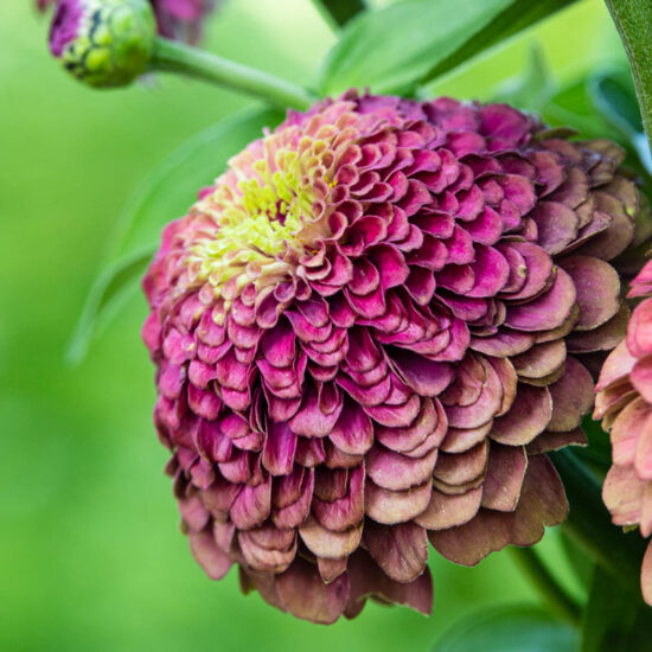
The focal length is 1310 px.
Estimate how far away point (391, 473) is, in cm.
14.2
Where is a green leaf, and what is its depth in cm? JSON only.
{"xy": [157, 213], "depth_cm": 19.5}
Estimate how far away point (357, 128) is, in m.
0.15
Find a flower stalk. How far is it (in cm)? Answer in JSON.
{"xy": [228, 74], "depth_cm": 18.7}
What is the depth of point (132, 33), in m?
0.18
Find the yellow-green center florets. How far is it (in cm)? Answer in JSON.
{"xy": [263, 212], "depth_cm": 15.7}
